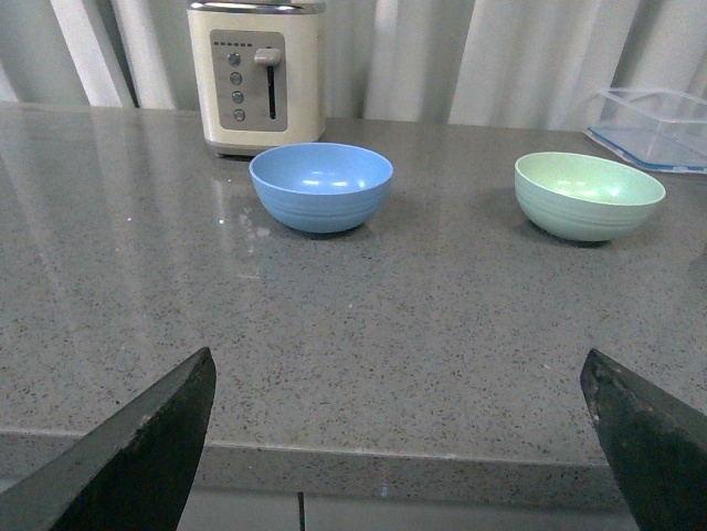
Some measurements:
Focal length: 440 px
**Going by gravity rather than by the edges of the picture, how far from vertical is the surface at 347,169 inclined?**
14 deg

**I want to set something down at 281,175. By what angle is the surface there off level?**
63 deg

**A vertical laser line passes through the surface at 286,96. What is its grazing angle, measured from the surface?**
3 deg

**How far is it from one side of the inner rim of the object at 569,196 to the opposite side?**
122 millimeters

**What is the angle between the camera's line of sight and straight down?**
59 deg

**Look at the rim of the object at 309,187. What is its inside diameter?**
128 millimeters

